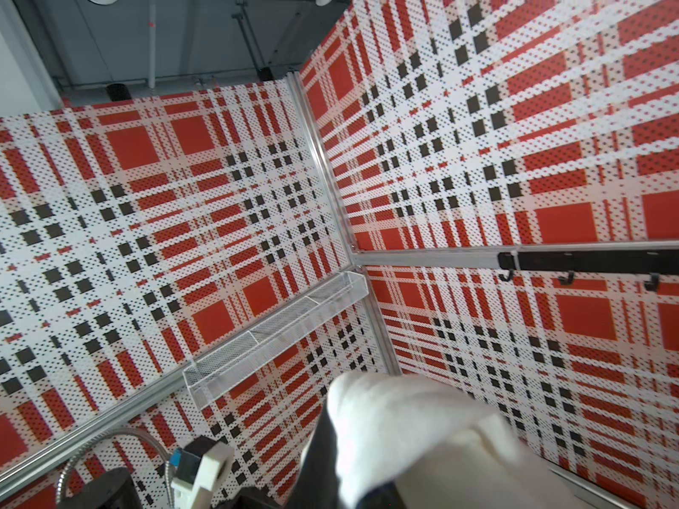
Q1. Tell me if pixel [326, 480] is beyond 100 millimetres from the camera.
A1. No.

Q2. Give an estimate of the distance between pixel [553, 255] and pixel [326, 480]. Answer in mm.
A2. 456

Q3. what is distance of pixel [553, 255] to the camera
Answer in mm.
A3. 397

